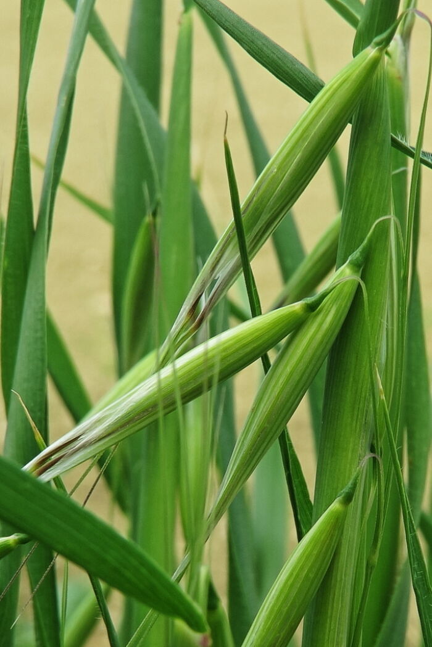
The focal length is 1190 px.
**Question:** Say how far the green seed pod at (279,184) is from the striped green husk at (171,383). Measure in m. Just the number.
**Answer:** 0.015

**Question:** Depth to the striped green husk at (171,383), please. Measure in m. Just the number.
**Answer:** 0.075

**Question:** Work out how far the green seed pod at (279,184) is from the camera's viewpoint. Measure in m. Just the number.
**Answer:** 0.078

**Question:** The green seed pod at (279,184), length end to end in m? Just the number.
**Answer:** 0.025

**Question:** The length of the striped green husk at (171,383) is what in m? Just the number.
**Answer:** 0.021

